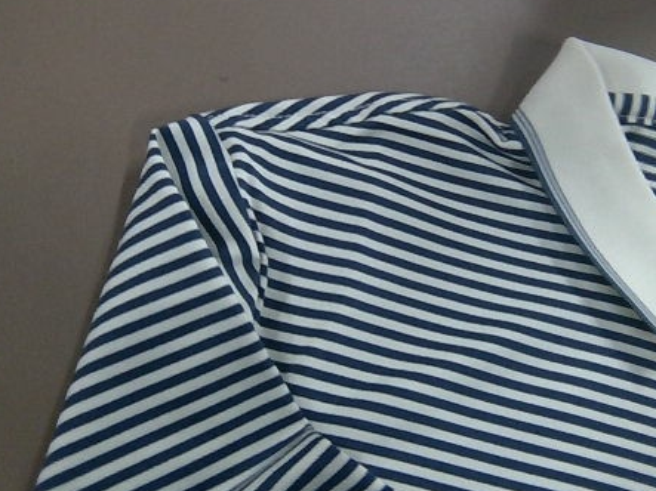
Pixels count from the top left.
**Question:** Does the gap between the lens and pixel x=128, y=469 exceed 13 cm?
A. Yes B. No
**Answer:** A

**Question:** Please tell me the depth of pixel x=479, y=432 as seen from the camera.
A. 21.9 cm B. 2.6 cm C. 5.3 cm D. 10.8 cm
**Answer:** A

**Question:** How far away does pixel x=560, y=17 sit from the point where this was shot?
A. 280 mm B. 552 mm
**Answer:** A

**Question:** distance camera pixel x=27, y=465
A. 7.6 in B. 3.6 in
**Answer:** A

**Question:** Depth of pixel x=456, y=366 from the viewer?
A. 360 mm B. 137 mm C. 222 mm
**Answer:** C

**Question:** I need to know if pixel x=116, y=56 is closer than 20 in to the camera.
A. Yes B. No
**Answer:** A

